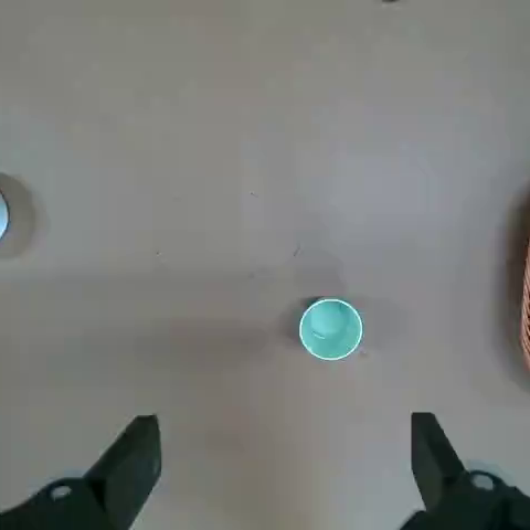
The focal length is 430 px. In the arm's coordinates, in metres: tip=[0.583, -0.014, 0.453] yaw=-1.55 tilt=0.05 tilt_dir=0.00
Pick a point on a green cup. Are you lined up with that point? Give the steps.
Green cup: at (329, 325)
Going straight down, the gripper lands at: (307, 282)
Error right in the picture ≈ 0.030 m
Error up in the picture ≈ -0.060 m
Picture right, in the arm's axes = (cos(yaw), sin(yaw)) = (cos(-1.55), sin(-1.55)) = (0.021, -1.000)
Picture up, in the arm's axes = (-sin(yaw), cos(yaw)) = (1.000, 0.021)
Move = error right × picture right + error up × picture up = 0.030 × (0.021, -1.000) + (-0.060) × (1.000, 0.021) = (-0.059, -0.031) m
Target = tip + move = (0.583, -0.014) + (-0.059, -0.031) = (0.524, -0.045) m
Distance to move = √((-0.059)² + (-0.031)²) = 0.067 m
Lined up (within 0.02 m)? 0.067 ≥ 0.02, so no
